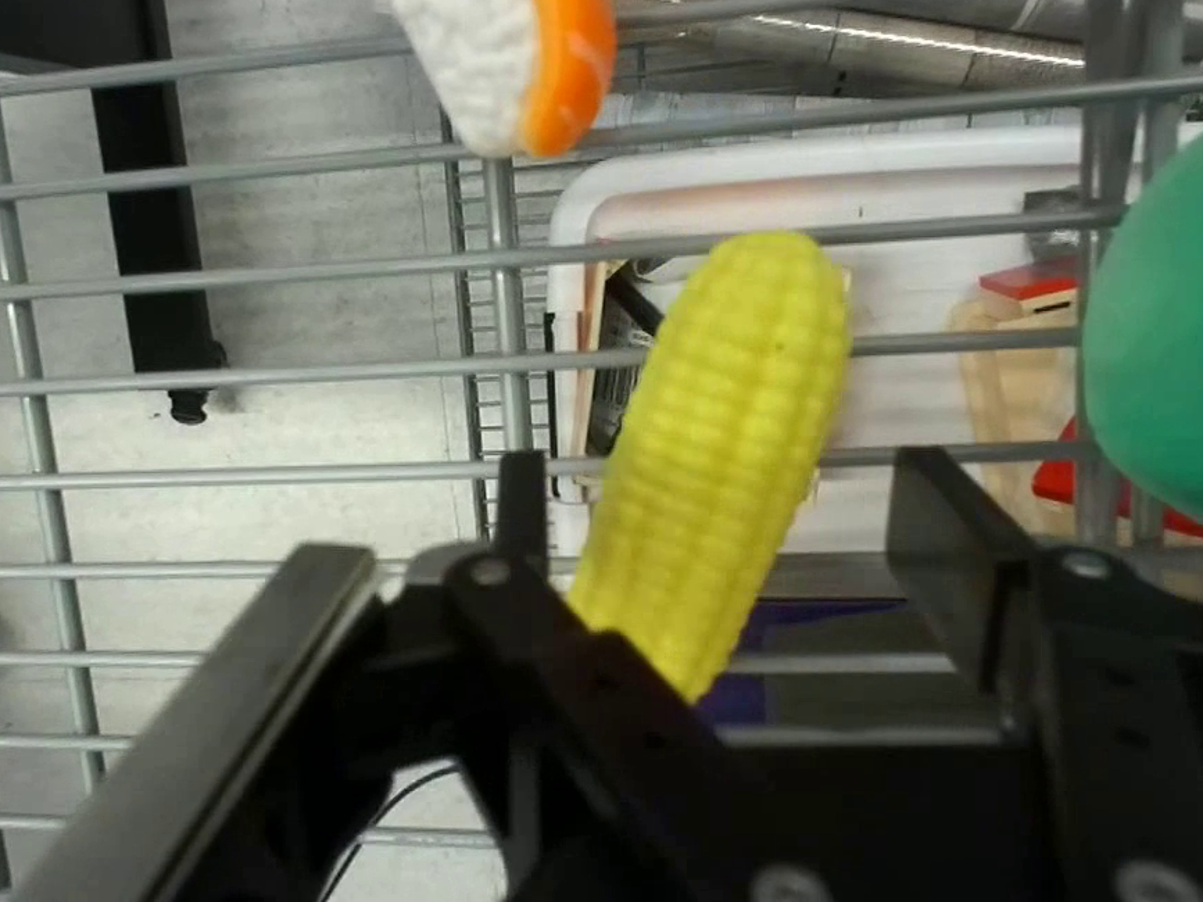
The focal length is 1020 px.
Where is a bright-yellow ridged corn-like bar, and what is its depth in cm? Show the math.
Position in the image: (713, 458)
Endpoints: (622, 419), (807, 494)
Span in the image = √((807 - 622)² + (494 - 419)²) = 200 px
Physical span ≈ 3.1 cm
Depth = focal length × physical span / span in the image = 1020 × 3.1 / 200 = 15.8 cm
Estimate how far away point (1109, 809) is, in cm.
7.8
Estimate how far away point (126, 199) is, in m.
0.86
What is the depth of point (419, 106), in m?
0.89
